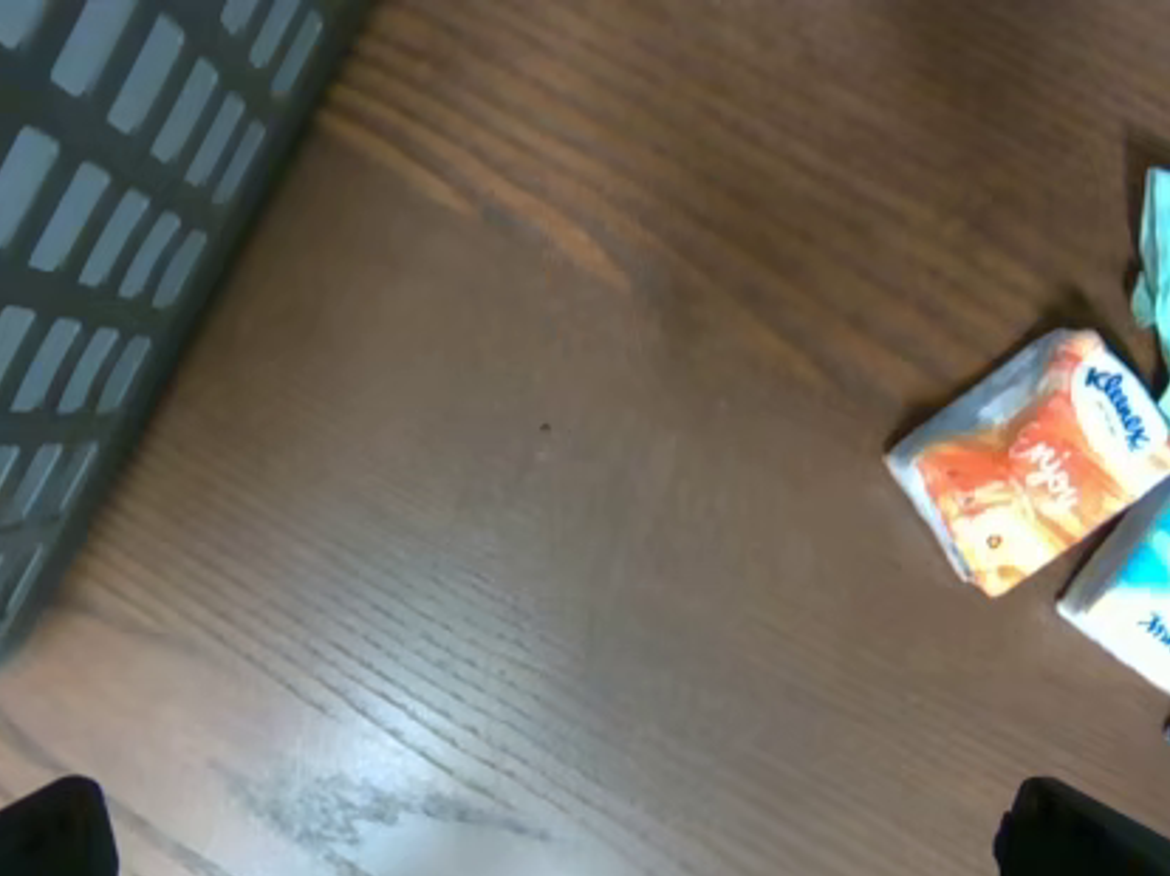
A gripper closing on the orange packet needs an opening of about 7.4 centimetres.
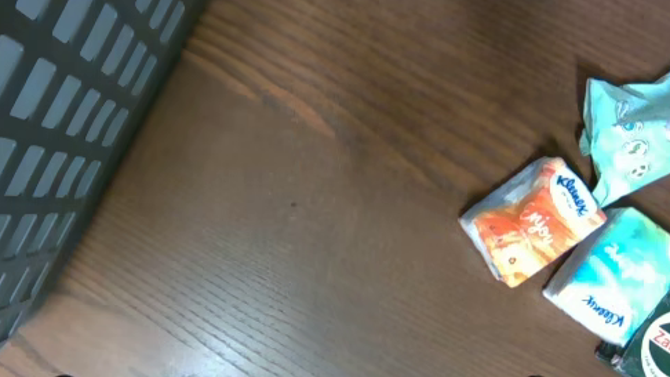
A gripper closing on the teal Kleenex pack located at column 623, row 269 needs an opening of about 7.6 centimetres.
